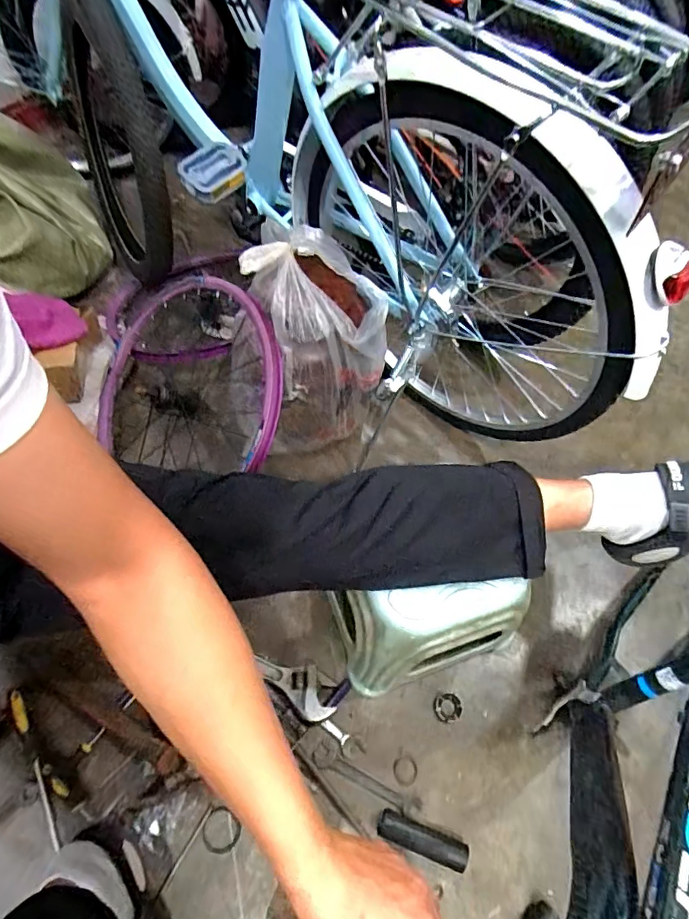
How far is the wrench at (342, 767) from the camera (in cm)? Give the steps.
Opposite edges: (314, 747), (421, 808)
Physical size across the line of sight ≈ 17.3 cm
Size in pixels = √((421 - 314)² + (808 - 747)²) = 123 px
Focal length ≈ 490 px
Depth = focal length × physical size / size in pixels = 490 × 17.3 / 123 = 68.9 cm
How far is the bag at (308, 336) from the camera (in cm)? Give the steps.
Opposite edges: (311, 227), (296, 453)
Physical size across the line of sight ≈ 36.9 cm
Size in pixels = √((311 - 296)² + (453 - 227)²) = 226 px
Depth = focal length × physical size / size in pixels = 490 × 36.9 / 226 = 80.0 cm
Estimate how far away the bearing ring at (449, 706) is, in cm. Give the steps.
Opposite edges: (447, 692), (447, 723)
Physical size across the line of sight ≈ 4.7 cm
Size in pixels = 723 - 692 = 31 px
Depth = focal length × physical size / size in pixels = 490 × 4.7 / 31 = 74.3 cm
